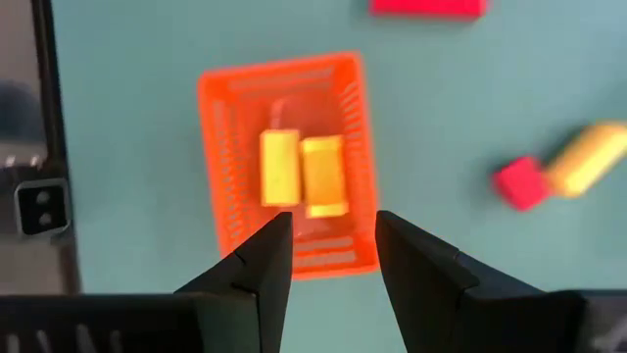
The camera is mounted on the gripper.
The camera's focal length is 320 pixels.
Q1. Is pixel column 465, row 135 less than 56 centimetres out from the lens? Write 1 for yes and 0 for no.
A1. 1

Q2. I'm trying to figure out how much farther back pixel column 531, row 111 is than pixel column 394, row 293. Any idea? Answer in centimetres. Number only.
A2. 17.5

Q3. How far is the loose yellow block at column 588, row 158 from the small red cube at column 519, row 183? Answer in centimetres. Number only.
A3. 5.2

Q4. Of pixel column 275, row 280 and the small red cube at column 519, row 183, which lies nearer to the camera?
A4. pixel column 275, row 280

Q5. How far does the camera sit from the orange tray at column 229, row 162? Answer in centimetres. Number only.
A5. 24.9

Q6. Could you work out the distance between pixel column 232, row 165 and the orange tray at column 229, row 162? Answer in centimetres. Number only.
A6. 0.5

